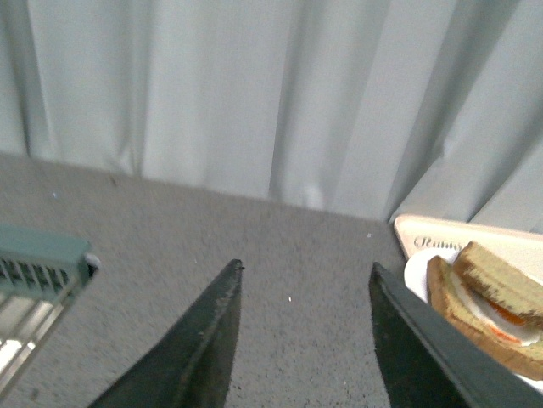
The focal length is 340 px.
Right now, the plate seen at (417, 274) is 40.6 cm from the gripper tips.
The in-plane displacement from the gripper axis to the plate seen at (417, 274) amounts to 18.9 cm right and 23.4 cm down.
